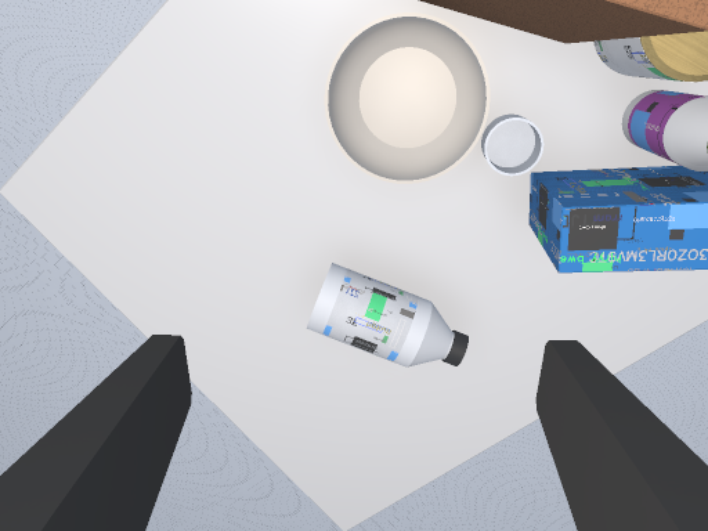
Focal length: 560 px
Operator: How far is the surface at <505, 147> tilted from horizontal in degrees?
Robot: 0
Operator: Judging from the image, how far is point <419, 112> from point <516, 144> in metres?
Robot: 0.085
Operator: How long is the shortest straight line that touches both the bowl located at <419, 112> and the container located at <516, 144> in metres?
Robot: 0.008
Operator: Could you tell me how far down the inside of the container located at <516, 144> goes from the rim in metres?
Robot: 0.025
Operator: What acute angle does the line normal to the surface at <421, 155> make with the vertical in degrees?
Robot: 42
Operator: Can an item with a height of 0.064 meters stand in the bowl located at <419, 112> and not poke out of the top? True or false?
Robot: False
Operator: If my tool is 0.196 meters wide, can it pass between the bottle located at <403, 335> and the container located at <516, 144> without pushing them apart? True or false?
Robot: False
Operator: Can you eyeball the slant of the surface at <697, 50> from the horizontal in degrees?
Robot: 0
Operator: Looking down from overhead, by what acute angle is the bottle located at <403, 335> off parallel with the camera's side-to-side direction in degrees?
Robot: 20
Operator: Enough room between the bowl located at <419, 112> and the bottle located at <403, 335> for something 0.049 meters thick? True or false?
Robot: True
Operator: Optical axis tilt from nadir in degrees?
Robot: 21
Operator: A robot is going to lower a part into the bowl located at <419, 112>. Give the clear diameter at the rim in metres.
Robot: 0.120
